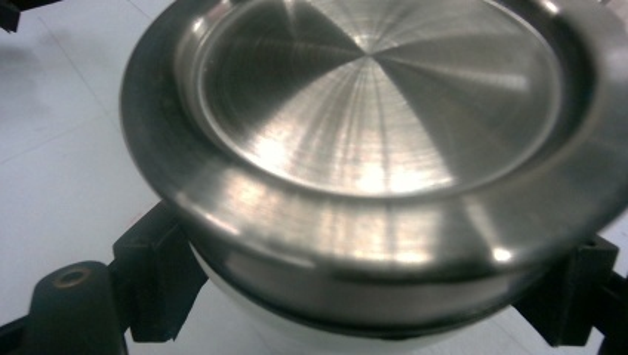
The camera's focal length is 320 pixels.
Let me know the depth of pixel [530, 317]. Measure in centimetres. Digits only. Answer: 7.9
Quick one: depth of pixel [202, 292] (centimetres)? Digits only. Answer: 17.4
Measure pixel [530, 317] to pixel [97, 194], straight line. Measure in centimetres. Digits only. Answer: 24.4
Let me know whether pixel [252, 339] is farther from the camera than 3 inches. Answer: yes
